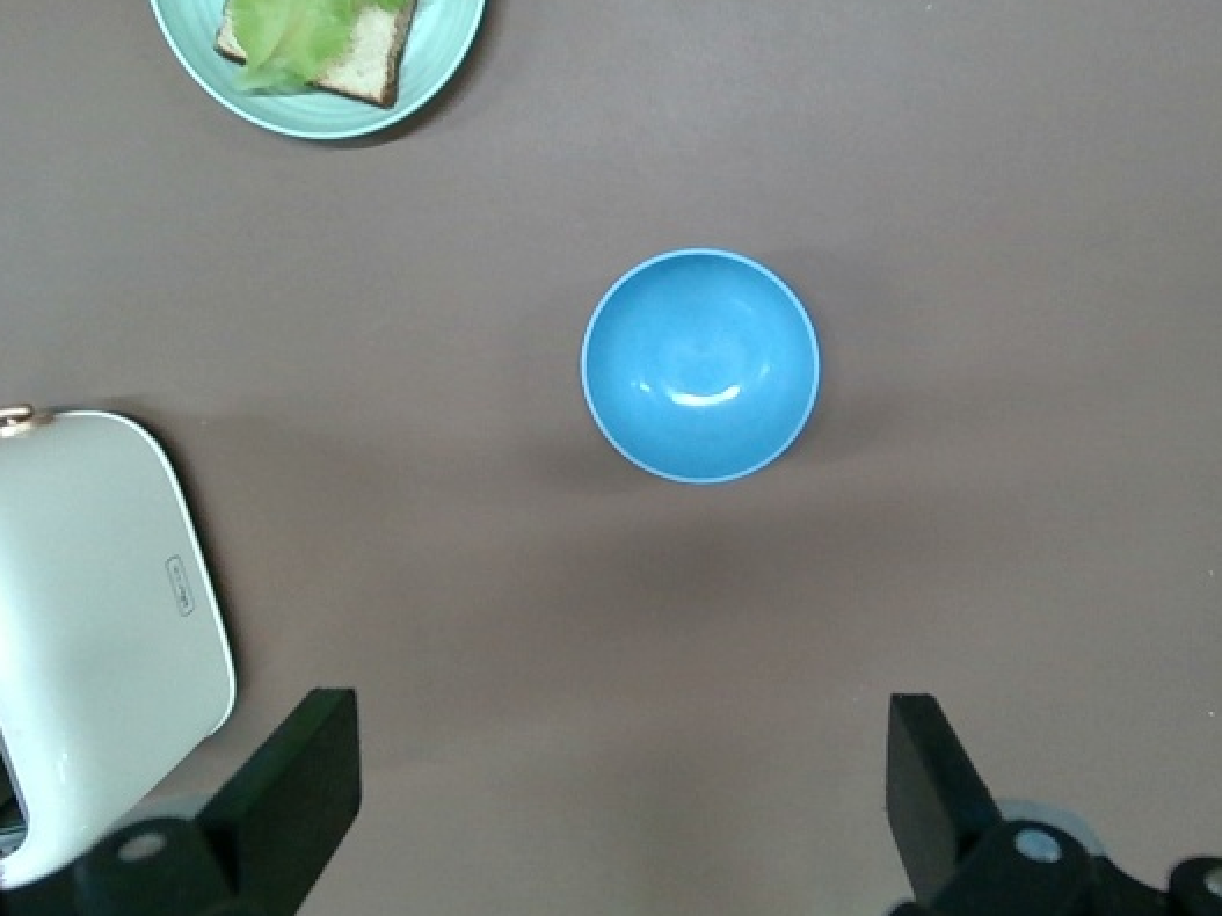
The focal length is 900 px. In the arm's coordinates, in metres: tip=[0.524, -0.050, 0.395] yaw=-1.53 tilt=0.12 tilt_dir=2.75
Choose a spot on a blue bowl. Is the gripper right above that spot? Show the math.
Blue bowl: pixel (701, 365)
Spot straight below the gripper: (699, 351)
Offset right in the image ≈ 0.002 m
Offset up in the image ≈ -0.009 m
Image right, in the arm's axes = (cos(yaw), sin(yaw)) = (cos(-1.53), sin(-1.53)) = (0.041, -0.999)
Image up, in the arm's axes = (-sin(yaw), cos(yaw)) = (0.999, 0.041)
Move = offset right × image right + offset up × image up = 0.002 × (0.041, -0.999) + (-0.009) × (0.999, 0.041) = (-0.009, -0.002) m
Target = tip + move = (0.524, -0.050) + (-0.009, -0.002) = (0.515, -0.052) m
Distance to move = √((-0.009)² + (-0.002)²) = 0.009 m
Lined up (within 0.02 m)? 0.009 < 0.02, so yes
